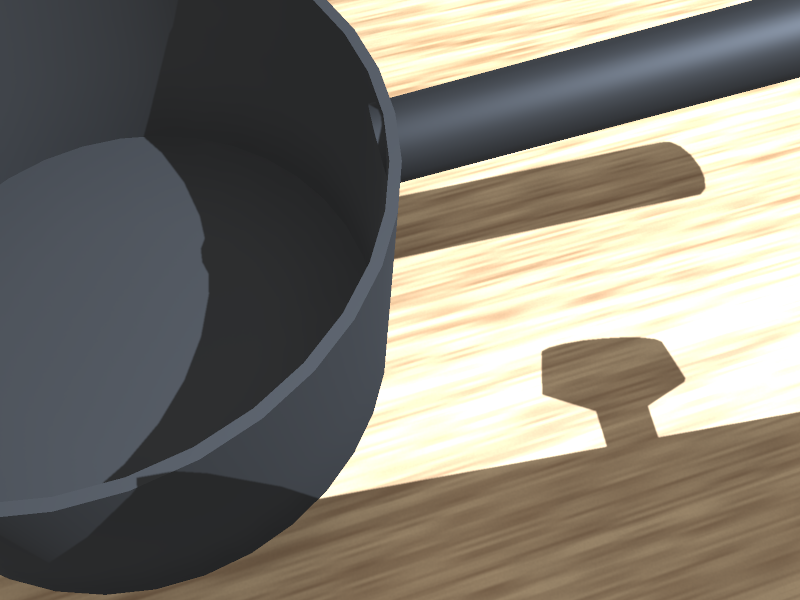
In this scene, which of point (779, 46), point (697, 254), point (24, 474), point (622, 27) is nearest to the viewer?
point (779, 46)

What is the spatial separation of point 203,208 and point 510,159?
113 mm

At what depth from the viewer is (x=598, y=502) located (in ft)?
0.911

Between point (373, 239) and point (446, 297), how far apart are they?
40mm

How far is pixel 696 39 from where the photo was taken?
221 mm

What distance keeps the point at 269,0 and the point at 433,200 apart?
9.8cm

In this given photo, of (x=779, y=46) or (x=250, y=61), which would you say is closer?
(x=779, y=46)

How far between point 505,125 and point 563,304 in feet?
0.328

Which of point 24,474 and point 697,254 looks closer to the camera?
point 24,474

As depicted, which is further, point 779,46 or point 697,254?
point 697,254

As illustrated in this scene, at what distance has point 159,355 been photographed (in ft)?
0.961

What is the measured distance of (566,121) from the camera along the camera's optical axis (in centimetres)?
22.6

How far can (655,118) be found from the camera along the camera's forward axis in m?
0.348

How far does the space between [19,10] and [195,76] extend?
0.056 meters

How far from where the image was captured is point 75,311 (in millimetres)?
300

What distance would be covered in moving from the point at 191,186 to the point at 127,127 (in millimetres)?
33

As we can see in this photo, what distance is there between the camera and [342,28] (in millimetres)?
238

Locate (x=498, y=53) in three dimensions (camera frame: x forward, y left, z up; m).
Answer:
(0.362, -0.039, 0.098)

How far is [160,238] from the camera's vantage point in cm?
31.3

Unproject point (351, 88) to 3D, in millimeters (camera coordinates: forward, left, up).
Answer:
(250, 13, 58)

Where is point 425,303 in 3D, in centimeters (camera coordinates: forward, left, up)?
(30.8, -0.9, -0.1)

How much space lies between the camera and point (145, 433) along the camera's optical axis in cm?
28.0

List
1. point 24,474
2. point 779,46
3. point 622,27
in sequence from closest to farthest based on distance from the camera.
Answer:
1. point 779,46
2. point 24,474
3. point 622,27
